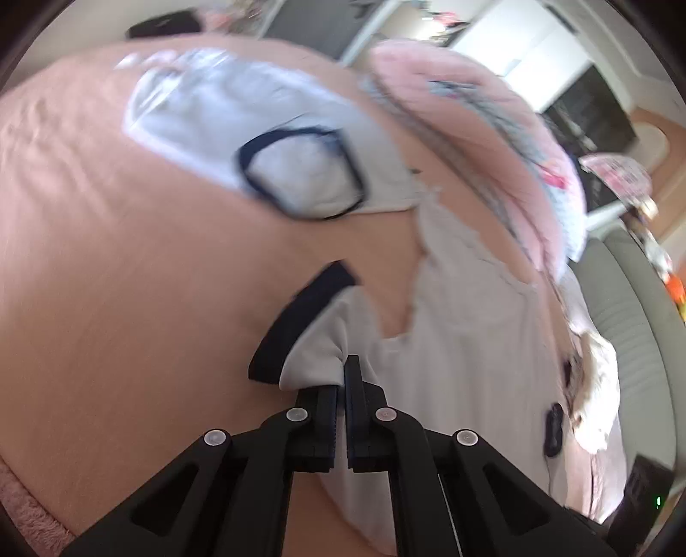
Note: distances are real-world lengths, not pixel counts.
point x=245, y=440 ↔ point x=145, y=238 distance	111 mm
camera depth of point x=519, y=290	378 mm
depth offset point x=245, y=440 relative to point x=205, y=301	-48 mm
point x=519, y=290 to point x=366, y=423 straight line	431 mm
